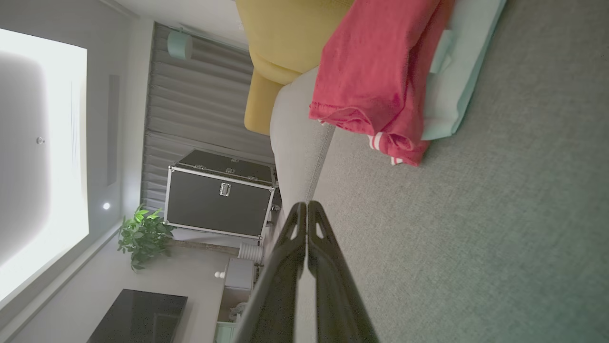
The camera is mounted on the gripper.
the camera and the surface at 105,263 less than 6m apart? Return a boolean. True
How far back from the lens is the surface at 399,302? 0.17m
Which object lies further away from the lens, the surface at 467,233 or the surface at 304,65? The surface at 304,65
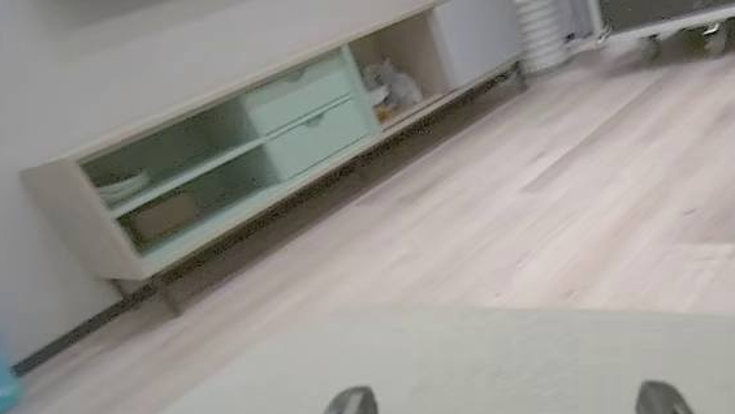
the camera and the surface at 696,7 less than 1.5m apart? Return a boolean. False
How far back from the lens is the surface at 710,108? 1.85m
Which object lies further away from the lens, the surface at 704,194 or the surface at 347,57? The surface at 347,57
